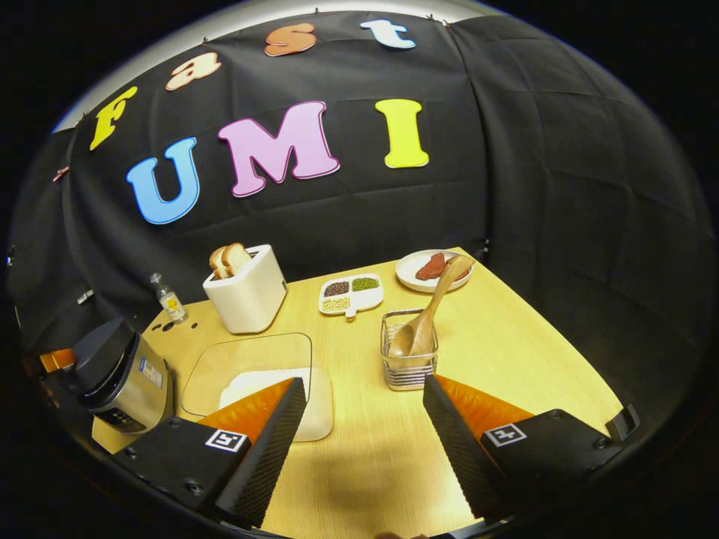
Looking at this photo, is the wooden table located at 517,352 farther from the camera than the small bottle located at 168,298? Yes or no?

no

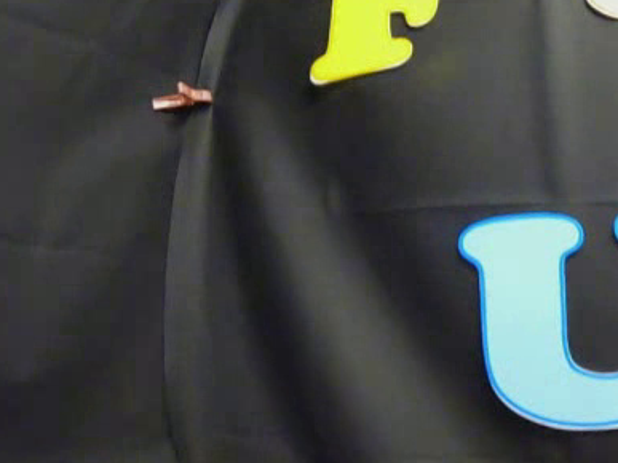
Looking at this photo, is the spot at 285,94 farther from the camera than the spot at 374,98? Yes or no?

yes

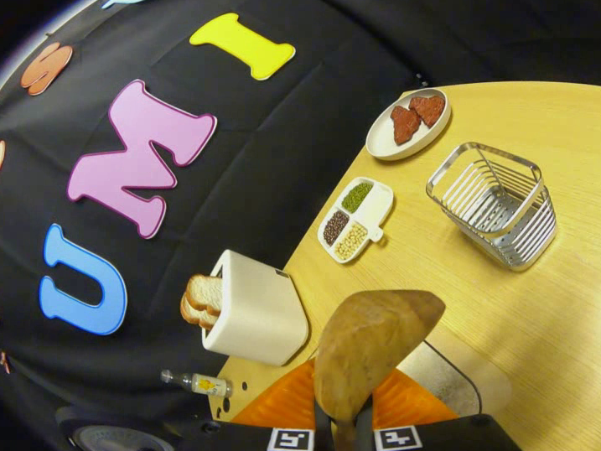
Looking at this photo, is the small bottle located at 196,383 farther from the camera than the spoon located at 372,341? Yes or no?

yes

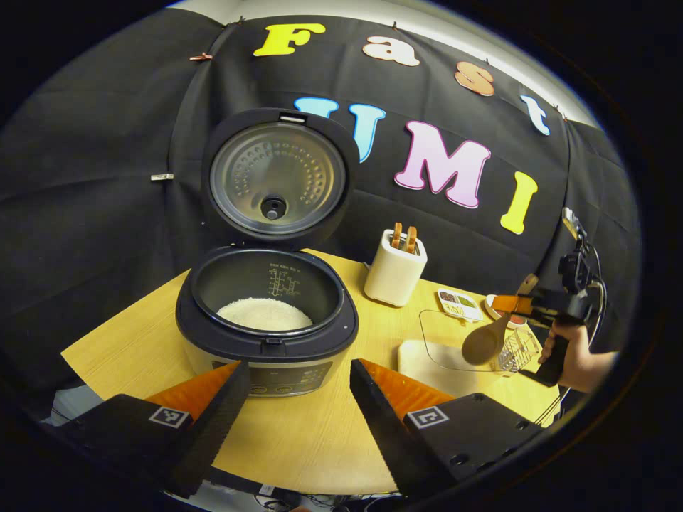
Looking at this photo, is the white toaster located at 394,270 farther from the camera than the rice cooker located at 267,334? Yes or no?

yes

